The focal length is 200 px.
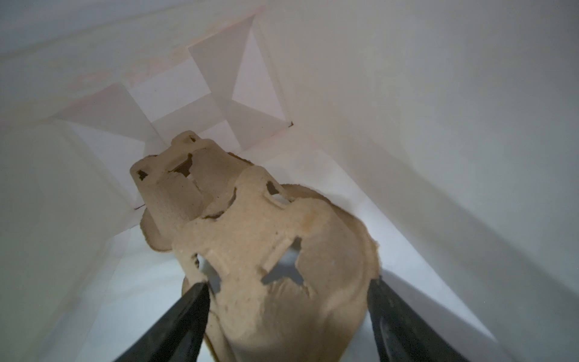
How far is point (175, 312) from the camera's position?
73 mm

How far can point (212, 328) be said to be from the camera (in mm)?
98

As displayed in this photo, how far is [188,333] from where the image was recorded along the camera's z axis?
0.256 ft

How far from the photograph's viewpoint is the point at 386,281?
15.8 centimetres

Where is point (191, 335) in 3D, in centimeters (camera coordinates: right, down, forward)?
(-3.8, 5.9, 8.0)

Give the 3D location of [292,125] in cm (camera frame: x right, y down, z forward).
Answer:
(1.0, -6.8, 29.6)

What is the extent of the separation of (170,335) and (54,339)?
0.277m

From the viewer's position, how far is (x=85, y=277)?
24.8 cm

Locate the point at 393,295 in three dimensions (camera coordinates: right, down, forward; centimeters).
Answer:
(4.2, 4.4, 7.9)

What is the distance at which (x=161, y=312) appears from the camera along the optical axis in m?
0.198

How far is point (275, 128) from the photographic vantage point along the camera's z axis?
0.298 m

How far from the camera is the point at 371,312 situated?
0.092 metres

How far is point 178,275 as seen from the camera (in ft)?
0.706
